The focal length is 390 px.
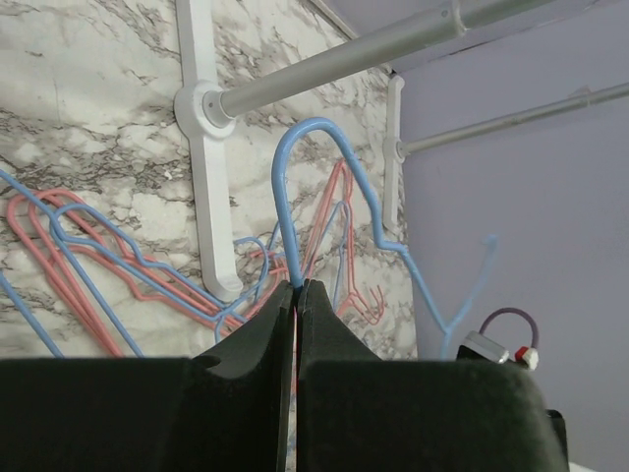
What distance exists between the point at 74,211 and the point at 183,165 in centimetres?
11.4

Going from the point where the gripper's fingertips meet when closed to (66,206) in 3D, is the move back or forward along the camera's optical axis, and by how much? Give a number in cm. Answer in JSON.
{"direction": "forward", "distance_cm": 11.8}

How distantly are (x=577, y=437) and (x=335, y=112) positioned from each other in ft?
2.542

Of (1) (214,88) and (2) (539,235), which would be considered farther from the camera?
(2) (539,235)

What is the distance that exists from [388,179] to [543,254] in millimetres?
348

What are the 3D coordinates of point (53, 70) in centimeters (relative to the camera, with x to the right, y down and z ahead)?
(-19.4, -12.5, 27.9)

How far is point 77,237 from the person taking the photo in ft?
0.931

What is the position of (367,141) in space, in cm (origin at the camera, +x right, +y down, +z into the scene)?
(9.4, -19.3, 74.4)

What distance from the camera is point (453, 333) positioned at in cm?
87.3

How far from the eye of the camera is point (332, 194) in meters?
0.609

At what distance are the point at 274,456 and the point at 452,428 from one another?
0.053 metres

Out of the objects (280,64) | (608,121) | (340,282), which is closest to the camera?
(280,64)

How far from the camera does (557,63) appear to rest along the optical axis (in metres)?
0.762

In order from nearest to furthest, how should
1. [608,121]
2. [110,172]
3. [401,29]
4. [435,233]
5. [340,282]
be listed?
[401,29], [110,172], [340,282], [608,121], [435,233]

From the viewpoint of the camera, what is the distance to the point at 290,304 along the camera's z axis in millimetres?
117

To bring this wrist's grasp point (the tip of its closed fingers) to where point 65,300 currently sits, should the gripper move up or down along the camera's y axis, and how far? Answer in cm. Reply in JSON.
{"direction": "down", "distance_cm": 2.4}

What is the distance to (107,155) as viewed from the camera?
0.309 meters

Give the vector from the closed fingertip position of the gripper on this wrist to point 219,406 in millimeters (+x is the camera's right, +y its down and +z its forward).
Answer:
(-4, 0, -107)

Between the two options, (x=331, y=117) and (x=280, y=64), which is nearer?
(x=280, y=64)

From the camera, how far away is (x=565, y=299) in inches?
29.83

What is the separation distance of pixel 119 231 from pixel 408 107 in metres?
0.800

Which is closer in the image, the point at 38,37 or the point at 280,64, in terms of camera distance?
the point at 38,37

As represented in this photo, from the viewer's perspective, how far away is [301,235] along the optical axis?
0.532 metres

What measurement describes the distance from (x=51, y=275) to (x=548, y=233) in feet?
2.715

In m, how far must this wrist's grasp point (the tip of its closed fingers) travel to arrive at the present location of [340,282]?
0.466

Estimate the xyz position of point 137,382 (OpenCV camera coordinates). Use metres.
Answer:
(-0.015, 0.012, 0.032)

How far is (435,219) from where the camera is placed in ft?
2.941
